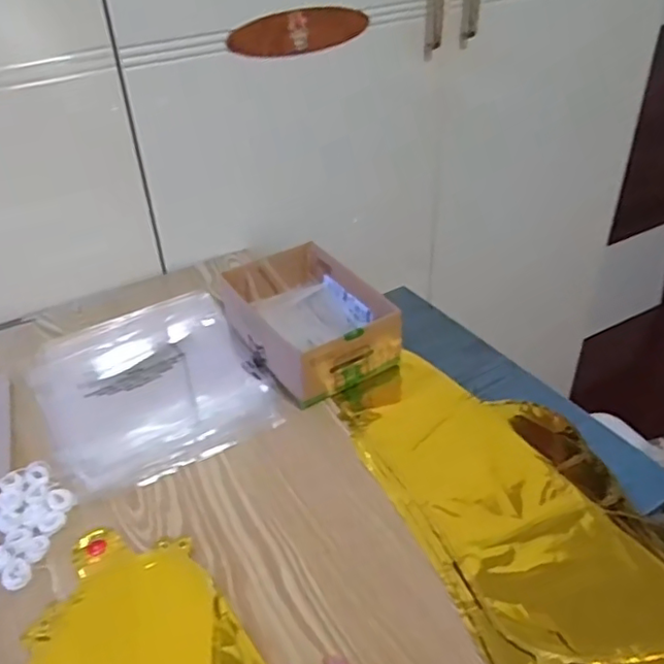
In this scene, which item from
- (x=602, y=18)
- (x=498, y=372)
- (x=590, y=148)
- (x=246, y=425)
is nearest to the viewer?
(x=246, y=425)

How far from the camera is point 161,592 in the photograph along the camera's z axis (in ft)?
1.524

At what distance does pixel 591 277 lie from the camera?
57.14 inches

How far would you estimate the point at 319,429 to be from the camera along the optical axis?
1.986 feet

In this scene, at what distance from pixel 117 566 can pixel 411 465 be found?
0.851ft

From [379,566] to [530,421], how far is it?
9.01 inches

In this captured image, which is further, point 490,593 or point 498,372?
point 498,372

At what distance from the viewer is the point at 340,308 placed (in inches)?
28.00

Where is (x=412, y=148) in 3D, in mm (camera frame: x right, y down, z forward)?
(127, -289, 995)

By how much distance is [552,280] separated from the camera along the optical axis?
4.911ft

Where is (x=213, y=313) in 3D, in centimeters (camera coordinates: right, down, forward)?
(-14.3, -2.2, 75.9)

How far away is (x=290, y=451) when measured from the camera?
1.918 feet

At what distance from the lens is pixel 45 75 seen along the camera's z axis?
2.198 feet

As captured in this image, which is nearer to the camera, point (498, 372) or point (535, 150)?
point (498, 372)

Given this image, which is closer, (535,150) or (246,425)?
(246,425)

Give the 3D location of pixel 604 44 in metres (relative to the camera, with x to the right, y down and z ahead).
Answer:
(0.505, -0.532, 1.177)

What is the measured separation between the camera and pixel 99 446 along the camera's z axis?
1.934ft

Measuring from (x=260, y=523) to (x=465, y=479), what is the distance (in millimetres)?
179

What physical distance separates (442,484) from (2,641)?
35.8cm

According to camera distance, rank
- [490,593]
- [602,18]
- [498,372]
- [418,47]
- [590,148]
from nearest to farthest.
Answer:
[490,593] → [498,372] → [418,47] → [602,18] → [590,148]

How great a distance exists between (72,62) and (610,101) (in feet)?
3.263

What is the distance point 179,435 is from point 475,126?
3.567 feet

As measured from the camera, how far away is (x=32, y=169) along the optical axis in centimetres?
70.5
